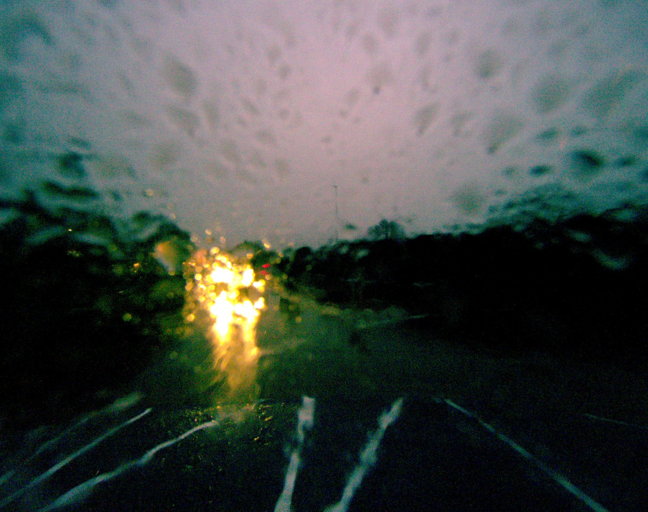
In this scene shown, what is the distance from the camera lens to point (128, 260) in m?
16.8

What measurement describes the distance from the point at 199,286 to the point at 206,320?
40.3 feet

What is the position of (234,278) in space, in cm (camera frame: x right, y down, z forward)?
(-462, 117, 1340)

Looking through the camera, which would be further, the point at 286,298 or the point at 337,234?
the point at 337,234

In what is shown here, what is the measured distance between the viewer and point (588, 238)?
436 inches

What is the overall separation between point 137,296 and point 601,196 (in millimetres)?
46944

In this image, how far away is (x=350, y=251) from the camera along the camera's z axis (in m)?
25.1

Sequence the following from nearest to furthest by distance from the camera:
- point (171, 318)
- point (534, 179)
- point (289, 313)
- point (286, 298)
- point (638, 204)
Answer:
point (171, 318), point (286, 298), point (289, 313), point (534, 179), point (638, 204)

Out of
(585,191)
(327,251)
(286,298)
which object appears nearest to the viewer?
(286,298)

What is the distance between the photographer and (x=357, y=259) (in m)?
24.0

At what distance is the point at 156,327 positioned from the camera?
220 inches

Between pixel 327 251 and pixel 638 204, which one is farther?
pixel 638 204

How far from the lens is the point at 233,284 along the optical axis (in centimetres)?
1330

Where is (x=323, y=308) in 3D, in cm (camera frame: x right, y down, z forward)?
(-9, 175, 899)

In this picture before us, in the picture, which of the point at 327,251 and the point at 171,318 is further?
the point at 327,251

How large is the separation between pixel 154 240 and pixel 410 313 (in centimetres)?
2859

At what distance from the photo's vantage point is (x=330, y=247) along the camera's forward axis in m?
28.5

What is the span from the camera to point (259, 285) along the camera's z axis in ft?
59.9

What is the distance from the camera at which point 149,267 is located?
19332mm

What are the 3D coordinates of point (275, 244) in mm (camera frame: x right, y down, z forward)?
(-9255, -2142, 49482)

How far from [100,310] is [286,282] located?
28.9ft

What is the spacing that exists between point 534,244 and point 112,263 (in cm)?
2213

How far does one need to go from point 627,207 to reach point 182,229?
221 ft
